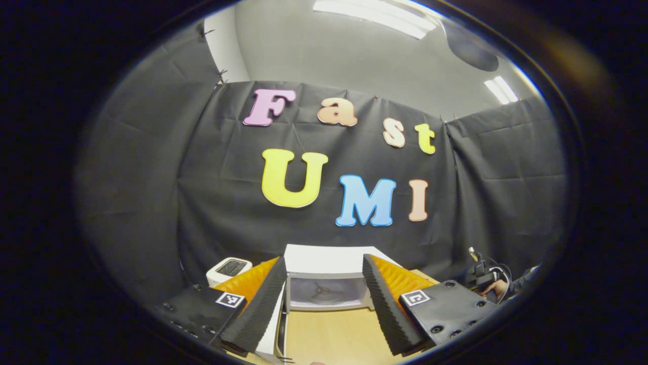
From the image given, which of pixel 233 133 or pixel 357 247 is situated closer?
pixel 357 247

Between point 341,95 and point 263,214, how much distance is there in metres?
1.061

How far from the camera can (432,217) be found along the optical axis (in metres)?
0.965

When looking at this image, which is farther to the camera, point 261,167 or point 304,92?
point 304,92

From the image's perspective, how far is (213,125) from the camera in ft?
2.478

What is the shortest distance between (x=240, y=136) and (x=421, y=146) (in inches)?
49.87

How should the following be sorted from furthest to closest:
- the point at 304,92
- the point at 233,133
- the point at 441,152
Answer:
the point at 441,152
the point at 304,92
the point at 233,133

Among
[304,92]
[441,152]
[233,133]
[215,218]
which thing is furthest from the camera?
[441,152]

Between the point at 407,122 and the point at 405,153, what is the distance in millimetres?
353

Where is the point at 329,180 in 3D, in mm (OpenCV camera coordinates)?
(32, -31, 888)

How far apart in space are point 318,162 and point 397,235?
703 millimetres

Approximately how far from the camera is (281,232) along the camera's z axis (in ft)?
2.511

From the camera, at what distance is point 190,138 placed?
67.6 cm

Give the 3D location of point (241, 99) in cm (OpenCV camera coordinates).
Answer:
(-55.0, -65.3, 83.5)

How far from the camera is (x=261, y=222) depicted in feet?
2.467

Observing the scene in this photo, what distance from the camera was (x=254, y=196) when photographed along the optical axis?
766mm

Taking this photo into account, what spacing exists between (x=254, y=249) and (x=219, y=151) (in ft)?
2.066

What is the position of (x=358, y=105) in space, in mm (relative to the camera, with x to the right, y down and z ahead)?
(248, -651, 1013)

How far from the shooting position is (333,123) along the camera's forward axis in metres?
0.955

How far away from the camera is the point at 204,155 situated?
0.714 meters

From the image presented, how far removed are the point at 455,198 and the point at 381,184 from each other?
2.325 feet

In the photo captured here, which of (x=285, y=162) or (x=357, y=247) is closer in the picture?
(x=357, y=247)

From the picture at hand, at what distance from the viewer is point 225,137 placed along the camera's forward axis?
2.538 feet
